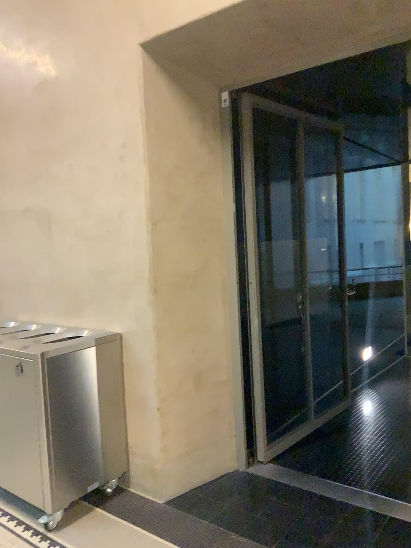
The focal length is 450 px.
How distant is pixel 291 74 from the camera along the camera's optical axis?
3053 mm

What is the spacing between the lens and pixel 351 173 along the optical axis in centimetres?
400

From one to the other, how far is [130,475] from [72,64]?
104 inches

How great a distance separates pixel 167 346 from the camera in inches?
109

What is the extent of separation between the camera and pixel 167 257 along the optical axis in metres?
2.75

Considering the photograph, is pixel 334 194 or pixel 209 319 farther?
pixel 334 194

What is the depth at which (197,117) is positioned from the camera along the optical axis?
2.87 m

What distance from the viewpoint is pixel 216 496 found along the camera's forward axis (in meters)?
2.74

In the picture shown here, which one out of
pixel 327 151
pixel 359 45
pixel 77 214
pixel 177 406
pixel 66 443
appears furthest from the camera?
pixel 327 151

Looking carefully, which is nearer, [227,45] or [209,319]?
[227,45]

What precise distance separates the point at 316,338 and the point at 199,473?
1.53m

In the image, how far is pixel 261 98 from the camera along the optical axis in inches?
123

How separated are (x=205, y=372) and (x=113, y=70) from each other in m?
1.95

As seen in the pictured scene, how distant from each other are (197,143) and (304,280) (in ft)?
4.58

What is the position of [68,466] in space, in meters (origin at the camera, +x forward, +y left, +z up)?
(2.54, 0.76, -1.11)

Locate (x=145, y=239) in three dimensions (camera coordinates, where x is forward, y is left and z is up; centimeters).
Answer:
(262, 34, 16)

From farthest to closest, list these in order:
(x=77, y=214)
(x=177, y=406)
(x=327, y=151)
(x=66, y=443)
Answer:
1. (x=327, y=151)
2. (x=77, y=214)
3. (x=177, y=406)
4. (x=66, y=443)

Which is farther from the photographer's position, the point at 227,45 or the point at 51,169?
the point at 51,169

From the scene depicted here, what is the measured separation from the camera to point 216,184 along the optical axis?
2.97 meters

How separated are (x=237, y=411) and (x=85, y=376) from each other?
3.46 ft

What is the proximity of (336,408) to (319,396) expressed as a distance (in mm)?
261

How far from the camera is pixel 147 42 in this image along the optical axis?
2.54 m

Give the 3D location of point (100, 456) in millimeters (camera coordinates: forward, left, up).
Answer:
(2836, 649, -1173)
